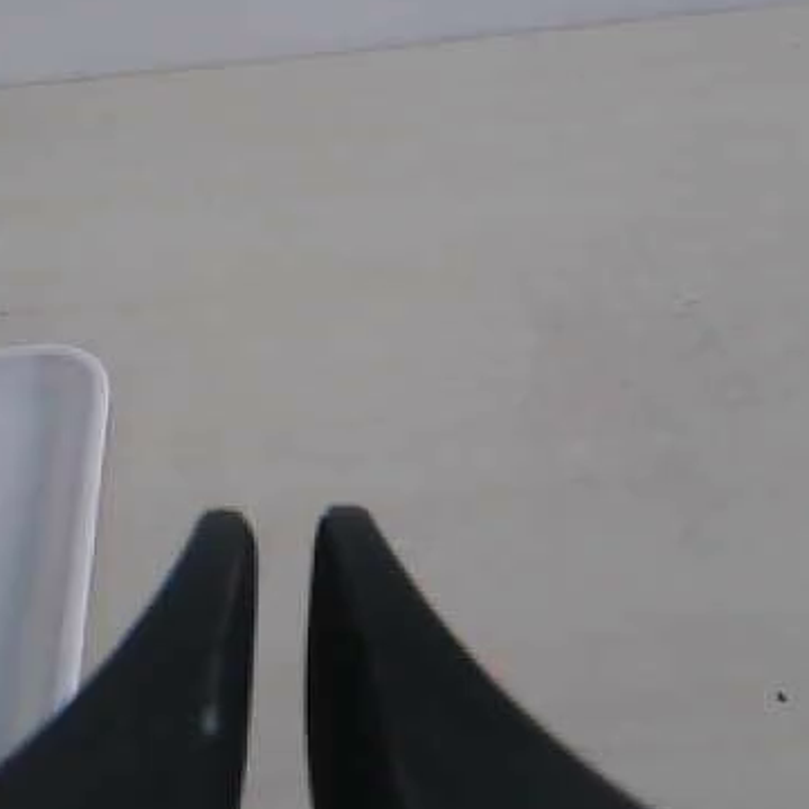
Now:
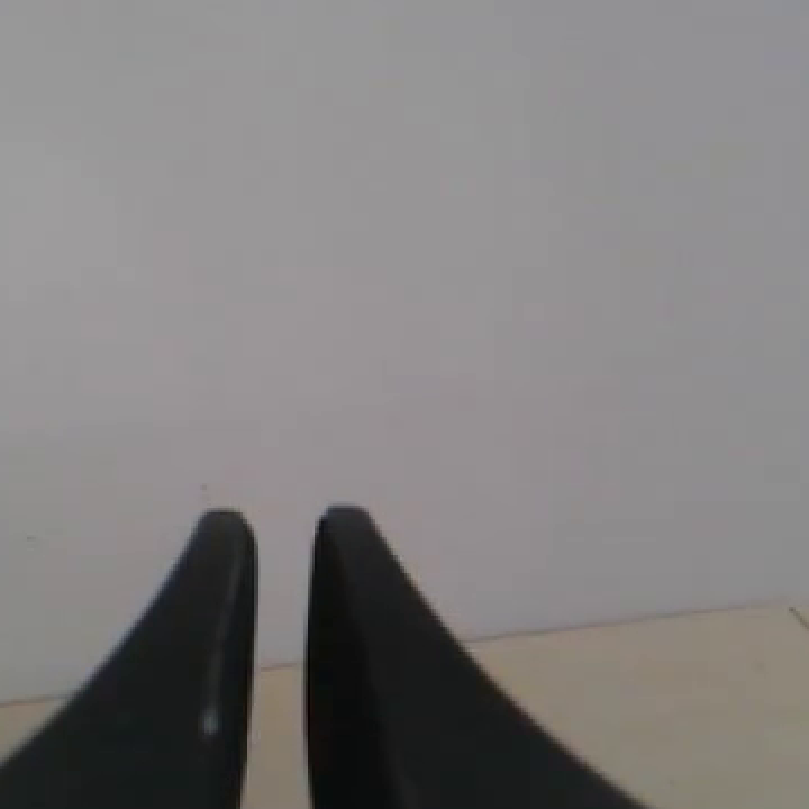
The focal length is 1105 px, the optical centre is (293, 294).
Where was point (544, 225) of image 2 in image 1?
out of view
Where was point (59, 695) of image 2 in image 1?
[76, 75]
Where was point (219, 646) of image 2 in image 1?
on the gripper
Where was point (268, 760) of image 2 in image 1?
[285, 119]
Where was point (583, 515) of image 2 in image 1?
out of view
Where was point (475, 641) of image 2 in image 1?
[499, 33]
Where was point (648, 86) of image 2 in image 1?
out of view
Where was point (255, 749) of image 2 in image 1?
[271, 112]
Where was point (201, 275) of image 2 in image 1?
out of view
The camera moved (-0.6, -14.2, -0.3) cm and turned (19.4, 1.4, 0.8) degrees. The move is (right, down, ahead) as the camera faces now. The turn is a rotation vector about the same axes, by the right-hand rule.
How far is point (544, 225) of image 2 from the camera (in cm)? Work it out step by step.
Match in image 1: out of view, so can't triangulate
Depth ≈ 60.2 cm
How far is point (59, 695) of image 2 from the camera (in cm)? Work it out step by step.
Match in image 1: (76, 75)
Lens distortion: small
With the camera's turn undone = (76, 75) rotated by (-19.4, -1.4, -0.8) degrees = (49, 456)
Shift in y = 456 − 695 = -239 px
Pixels from centre = 456 − 294 = 162 px
Depth = (focal length × move down − pixels from centre × move ahead) / shift = (1105 × (-14.2) − 162 × (-0.3)) / (-239) = (-15691 − (-48.6)) / (-239) = -15642.4 / (-239) = 65.4 cm
